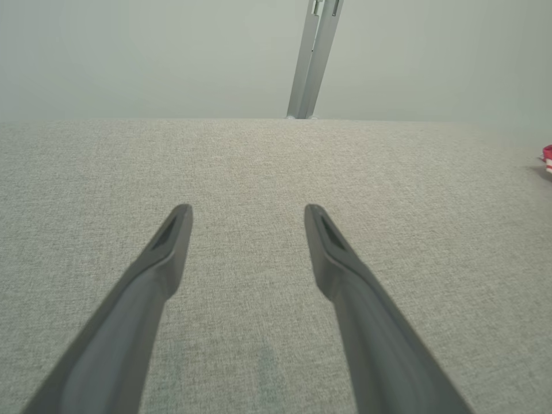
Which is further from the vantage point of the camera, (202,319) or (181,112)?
(181,112)

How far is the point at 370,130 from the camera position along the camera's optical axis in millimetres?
406

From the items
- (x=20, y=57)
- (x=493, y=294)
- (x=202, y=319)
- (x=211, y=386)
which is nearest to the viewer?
(x=211, y=386)

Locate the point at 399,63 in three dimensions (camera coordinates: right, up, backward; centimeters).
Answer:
(29.8, 34.8, -70.0)

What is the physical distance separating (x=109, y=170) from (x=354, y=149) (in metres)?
0.265

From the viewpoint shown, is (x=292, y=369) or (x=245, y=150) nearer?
(x=292, y=369)

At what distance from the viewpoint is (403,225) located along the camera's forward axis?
9.68 inches

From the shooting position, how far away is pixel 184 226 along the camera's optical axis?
0.290ft

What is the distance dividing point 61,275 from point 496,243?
0.327 metres

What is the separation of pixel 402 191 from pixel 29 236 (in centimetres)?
31.1

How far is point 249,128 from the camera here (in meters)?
0.350

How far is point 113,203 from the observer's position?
206 millimetres

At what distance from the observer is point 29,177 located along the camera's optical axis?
0.212 meters

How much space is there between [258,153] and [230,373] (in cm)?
21.0

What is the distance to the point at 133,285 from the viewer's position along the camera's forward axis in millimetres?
66

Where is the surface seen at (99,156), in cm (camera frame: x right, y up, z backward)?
(-17.1, 4.9, -25.0)

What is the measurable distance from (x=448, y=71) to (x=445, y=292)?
2.481 ft

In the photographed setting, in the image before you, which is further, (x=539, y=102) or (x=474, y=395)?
(x=539, y=102)

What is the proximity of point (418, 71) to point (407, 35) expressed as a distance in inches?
4.00

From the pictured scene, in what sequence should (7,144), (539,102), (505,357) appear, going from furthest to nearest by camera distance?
(539,102)
(7,144)
(505,357)

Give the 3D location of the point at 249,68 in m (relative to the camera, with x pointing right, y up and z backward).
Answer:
(-0.058, 0.305, -0.603)

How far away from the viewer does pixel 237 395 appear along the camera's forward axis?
13.6cm

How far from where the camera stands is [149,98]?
0.575 m
